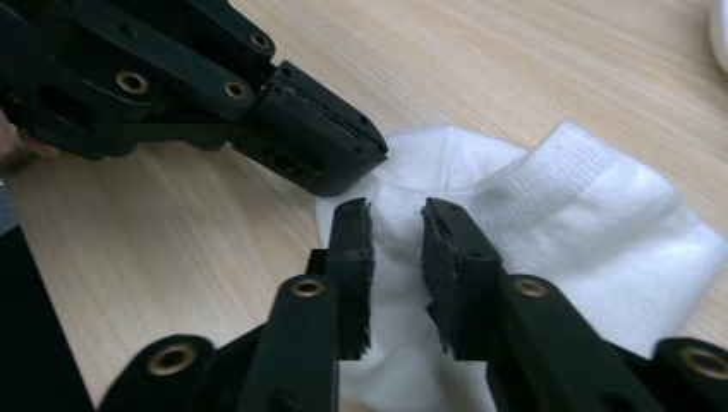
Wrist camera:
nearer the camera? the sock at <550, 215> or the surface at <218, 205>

The sock at <550, 215>

